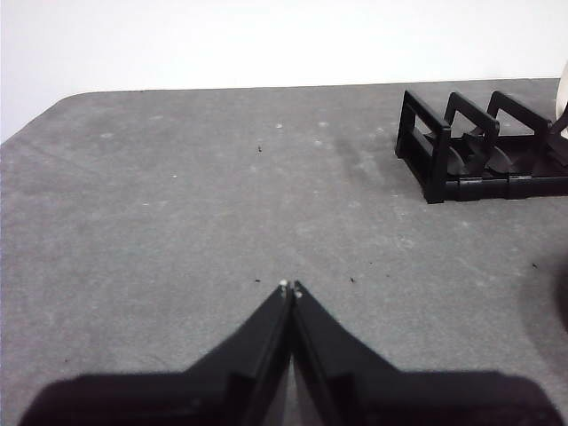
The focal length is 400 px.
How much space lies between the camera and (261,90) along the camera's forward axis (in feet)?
2.37

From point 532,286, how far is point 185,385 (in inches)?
12.44

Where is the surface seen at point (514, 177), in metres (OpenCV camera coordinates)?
(0.219, -0.035, 0.398)

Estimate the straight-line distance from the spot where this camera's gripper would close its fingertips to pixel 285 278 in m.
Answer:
0.18

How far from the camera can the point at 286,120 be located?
598 millimetres

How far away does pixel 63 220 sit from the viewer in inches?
14.97

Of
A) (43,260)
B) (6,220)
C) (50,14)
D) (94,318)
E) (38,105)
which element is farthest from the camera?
(38,105)

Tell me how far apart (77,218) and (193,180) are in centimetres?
11.9

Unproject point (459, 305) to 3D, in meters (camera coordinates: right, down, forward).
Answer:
(0.119, 0.065, 0.286)

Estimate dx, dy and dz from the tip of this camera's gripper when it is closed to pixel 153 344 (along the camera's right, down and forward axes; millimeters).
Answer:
(-88, 58, 128)

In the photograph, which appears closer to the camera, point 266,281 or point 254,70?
point 266,281

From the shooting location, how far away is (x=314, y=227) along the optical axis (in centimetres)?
36.7

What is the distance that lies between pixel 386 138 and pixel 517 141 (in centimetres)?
15.4

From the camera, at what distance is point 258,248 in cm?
34.2

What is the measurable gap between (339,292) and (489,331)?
0.333 feet

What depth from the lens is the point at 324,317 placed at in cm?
10.3

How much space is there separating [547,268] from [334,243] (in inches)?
6.58

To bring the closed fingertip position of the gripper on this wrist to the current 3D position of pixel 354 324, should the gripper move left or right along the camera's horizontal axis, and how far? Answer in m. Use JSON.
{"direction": "right", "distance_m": 0.043}

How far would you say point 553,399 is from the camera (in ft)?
0.74

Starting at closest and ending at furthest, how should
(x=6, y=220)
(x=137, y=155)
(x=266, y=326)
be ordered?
(x=266, y=326)
(x=6, y=220)
(x=137, y=155)

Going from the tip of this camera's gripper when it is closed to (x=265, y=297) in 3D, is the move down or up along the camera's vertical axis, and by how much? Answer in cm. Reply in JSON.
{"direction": "down", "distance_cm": 3.5}

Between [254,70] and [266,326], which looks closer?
[266,326]

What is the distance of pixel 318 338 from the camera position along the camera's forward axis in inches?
3.61

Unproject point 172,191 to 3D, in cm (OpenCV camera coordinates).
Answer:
(-12.4, -2.4, 42.4)

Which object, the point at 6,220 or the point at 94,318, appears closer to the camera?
the point at 94,318

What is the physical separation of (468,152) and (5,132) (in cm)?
77.8

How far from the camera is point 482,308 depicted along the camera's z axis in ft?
0.93
